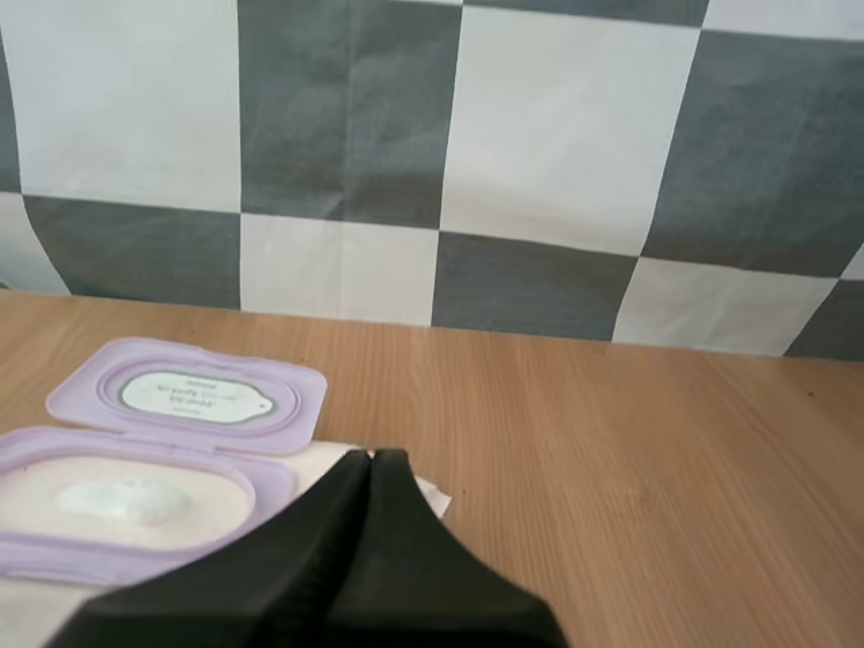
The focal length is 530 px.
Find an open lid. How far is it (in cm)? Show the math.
Pixel: (189, 393)
Edges: (72, 375), (316, 419)
Size in pixels = sqrt((316 - 72)^2 + (419 - 375)^2) = 248 px
True size ≈ 11.0 cm
Distance from the camera = focal length * true size / size in pixels = 530 * 11.0 / 248 = 23.5 cm
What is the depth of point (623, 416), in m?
0.36
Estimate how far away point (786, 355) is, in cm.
45.2
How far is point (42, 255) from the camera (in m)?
0.41
